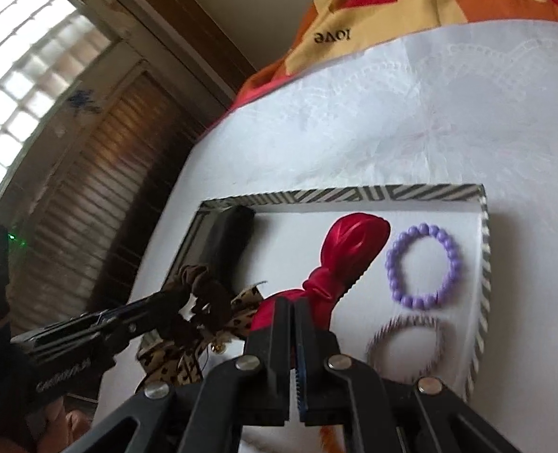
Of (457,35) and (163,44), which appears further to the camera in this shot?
(163,44)

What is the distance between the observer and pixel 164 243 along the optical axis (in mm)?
443

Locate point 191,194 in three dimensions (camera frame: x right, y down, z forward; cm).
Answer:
(-14.5, -5.3, 46.5)

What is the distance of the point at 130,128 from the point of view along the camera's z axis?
532mm

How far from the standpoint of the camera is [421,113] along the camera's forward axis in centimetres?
24.7

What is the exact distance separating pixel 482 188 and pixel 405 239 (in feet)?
0.255

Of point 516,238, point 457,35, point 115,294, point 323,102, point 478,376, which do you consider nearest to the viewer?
point 478,376

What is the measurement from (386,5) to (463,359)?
0.402 m

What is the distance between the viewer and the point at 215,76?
0.669 metres

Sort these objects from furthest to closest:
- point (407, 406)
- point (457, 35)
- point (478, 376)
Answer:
point (457, 35) > point (478, 376) > point (407, 406)

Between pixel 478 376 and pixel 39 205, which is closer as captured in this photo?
pixel 478 376

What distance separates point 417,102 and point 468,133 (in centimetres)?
6.1

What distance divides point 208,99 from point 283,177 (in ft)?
1.543

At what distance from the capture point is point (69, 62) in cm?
40.4

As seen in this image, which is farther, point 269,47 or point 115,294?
point 269,47

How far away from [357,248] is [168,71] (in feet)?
2.172

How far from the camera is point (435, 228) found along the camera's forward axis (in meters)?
0.208

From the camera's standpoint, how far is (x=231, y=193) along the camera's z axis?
0.407 meters

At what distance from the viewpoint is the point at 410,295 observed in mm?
200

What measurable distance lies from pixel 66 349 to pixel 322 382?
113 mm

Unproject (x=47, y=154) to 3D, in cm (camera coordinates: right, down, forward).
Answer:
(-42.1, -13.2, 39.0)

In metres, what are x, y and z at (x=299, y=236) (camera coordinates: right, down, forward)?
(0.021, 0.010, 0.295)

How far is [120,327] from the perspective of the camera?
14.1cm
